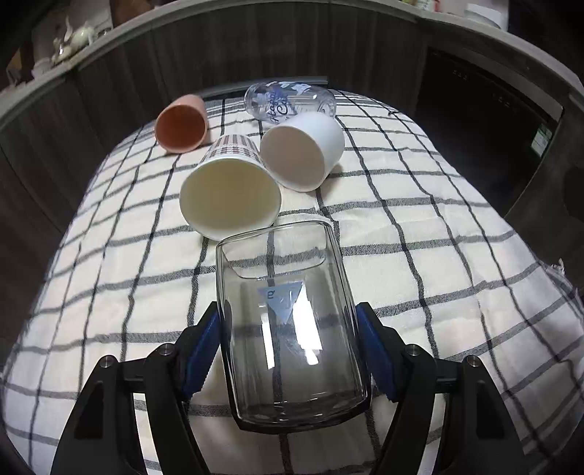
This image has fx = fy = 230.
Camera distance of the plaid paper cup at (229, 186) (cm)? Maybe 14.6 centimetres.
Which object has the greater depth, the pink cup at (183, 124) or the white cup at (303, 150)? That would be the pink cup.
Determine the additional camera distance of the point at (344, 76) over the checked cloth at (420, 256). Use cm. Roughly 48.5 centimetres.
